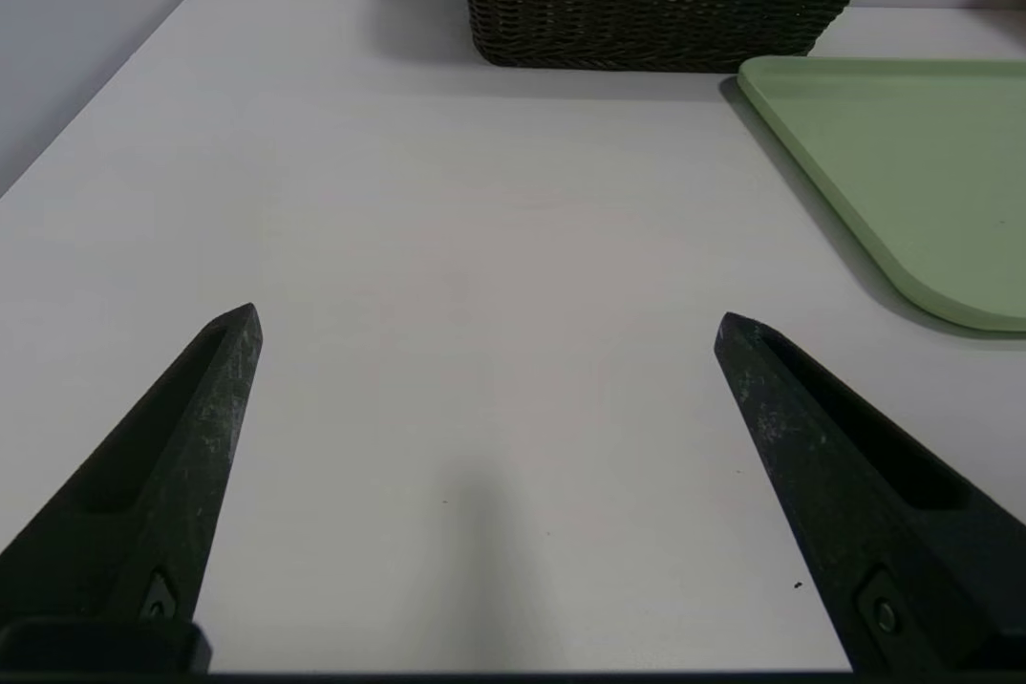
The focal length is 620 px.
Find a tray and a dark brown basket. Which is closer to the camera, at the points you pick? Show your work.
Tray: at (913, 136), depth ~ 36.8 cm
Dark brown basket: at (604, 32), depth ~ 41.1 cm
Depths: 36.8 < 41.1
Closer: tray
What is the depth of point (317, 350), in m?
0.24
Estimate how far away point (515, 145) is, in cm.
35.6
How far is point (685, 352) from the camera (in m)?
0.24
